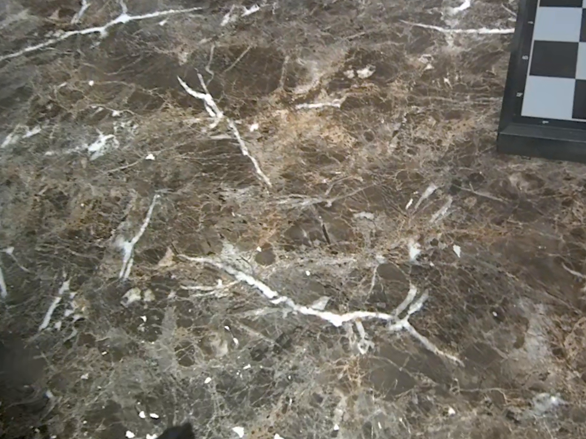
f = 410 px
Between point [334, 226] and point [526, 293], the nearer to the camera turns out to be point [526, 293].
As the crow flies, point [291, 405] to point [252, 307] is 0.071 metres.
The Euclidean distance from point [168, 279] to point [526, 293] measures 0.268 metres.
The nearer to the camera, of point [433, 221] and point [168, 279], is point [433, 221].
Point [433, 221] and point [334, 226] sit about 0.075 metres from each other.
In camera coordinates, point [291, 405] has a depth of 0.277 metres.
Point [288, 398] is at a depth of 0.279 metres.
